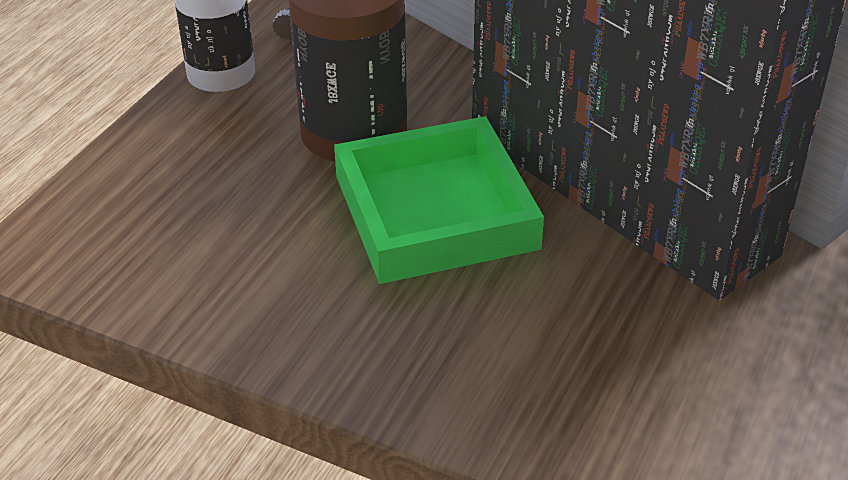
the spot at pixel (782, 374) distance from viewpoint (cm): 58.4
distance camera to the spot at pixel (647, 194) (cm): 62.5
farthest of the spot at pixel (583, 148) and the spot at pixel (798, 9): spot at pixel (583, 148)
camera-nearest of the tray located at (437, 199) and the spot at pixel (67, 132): tray located at (437, 199)
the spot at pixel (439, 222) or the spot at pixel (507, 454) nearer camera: spot at pixel (507, 454)
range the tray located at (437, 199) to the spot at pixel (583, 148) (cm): 8.5
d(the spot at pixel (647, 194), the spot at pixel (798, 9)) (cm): 13.8
